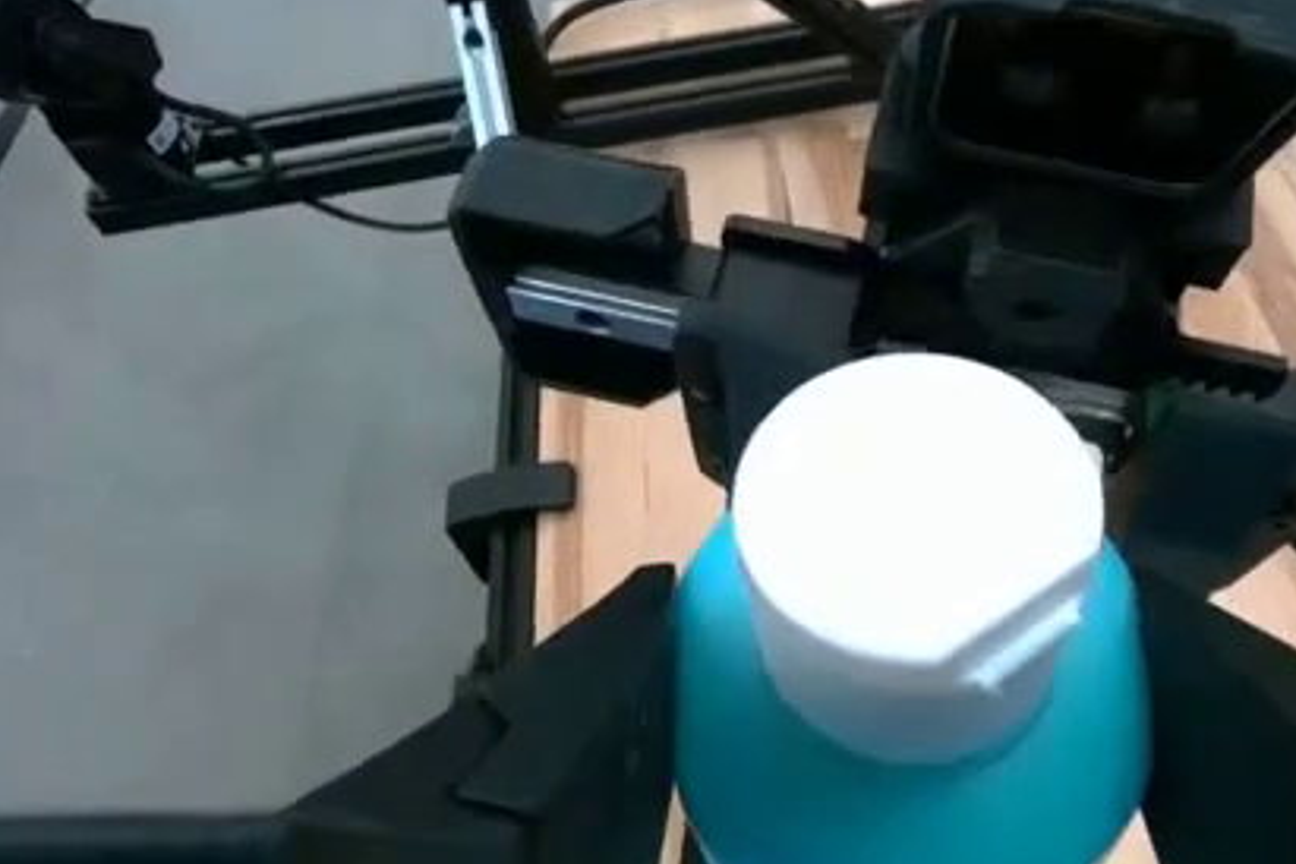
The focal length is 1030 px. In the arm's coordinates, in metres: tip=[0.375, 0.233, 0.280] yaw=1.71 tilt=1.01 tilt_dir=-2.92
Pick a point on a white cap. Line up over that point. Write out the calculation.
White cap: at (919, 537)
Where the gripper would land: (899, 615)
Gap right in the image ~ 0.002 m
Gap up in the image ~ -0.011 m (as if seen from straight overhead; perspective puts the point's pixel above the landing spot)
Image right, in the arm's axes = (cos(yaw), sin(yaw)) = (cos(1.71), sin(1.71)) = (-0.139, 0.990)
Image up, in the arm's axes = (-sin(yaw), cos(yaw)) = (-0.990, -0.139)
Move = gap right * image right + gap up * image up = 0.002 * (-0.139, 0.990) + (-0.011) * (-0.990, -0.139) = (0.011, 0.004) m
Target = tip + move = (0.375, 0.233) + (0.011, 0.004) = (0.386, 0.237) m
Distance to move = sqrt(0.011**2 + 0.004**2) = 0.012 m
Lined up before the move (within 0.02 m)? 0.012 < 0.02, so yes
